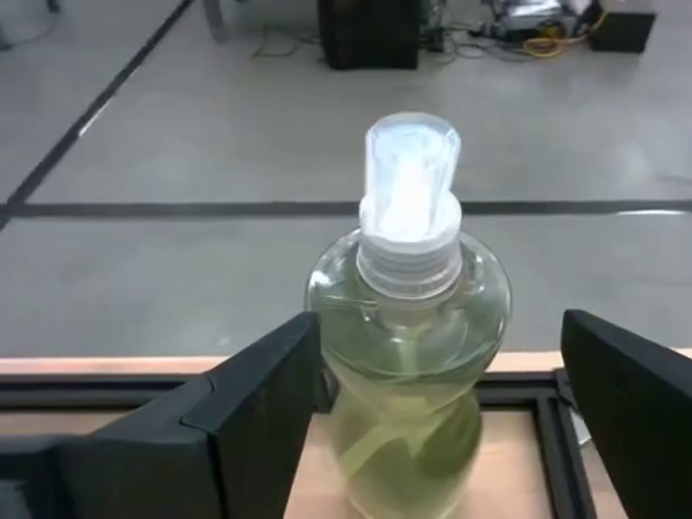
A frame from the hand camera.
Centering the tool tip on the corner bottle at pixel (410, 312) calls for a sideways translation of 1.0 cm left.
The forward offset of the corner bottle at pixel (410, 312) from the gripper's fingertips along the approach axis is 1.6 cm.
